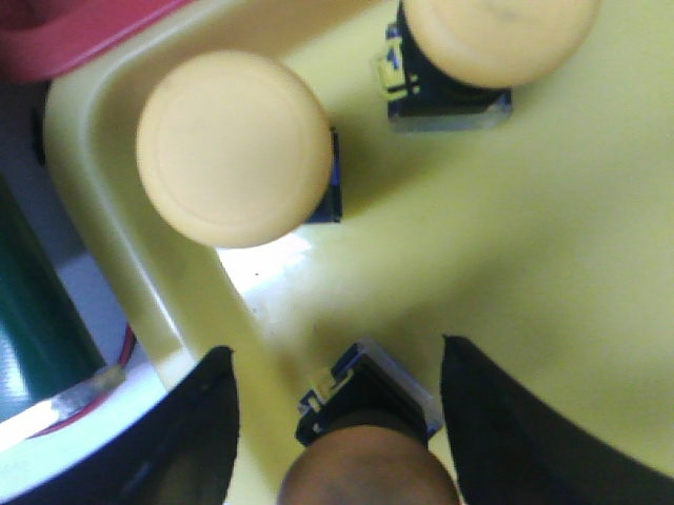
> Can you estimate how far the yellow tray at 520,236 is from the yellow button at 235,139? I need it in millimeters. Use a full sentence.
The actual distance between the yellow button at 235,139 and the yellow tray at 520,236 is close to 113 mm.
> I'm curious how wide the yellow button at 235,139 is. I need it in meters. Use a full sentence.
The physical width of the yellow button at 235,139 comes out to 0.038 m.
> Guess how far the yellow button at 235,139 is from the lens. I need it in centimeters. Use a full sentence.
The range from the camera to the yellow button at 235,139 is 10.0 cm.
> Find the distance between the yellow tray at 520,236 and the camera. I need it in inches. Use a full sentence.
The range from the camera to the yellow tray at 520,236 is 6.9 in.
